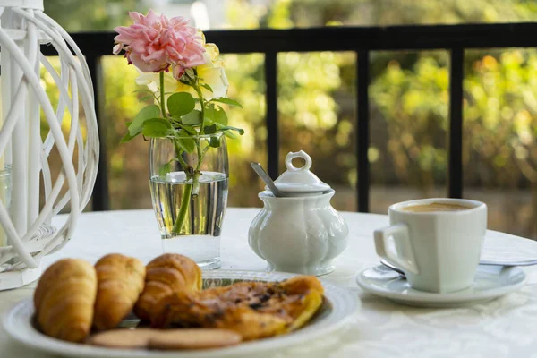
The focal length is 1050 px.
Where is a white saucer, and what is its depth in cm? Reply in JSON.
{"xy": [469, 295], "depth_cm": 83.9}
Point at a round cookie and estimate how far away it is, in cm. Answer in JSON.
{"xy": [194, 338], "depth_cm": 71.8}
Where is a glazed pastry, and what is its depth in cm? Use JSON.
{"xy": [244, 308], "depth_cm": 75.3}
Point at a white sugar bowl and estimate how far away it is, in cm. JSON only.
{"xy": [298, 223], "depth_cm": 96.0}
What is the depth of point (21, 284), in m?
0.940
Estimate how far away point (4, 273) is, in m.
0.934
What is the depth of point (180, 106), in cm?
97.6
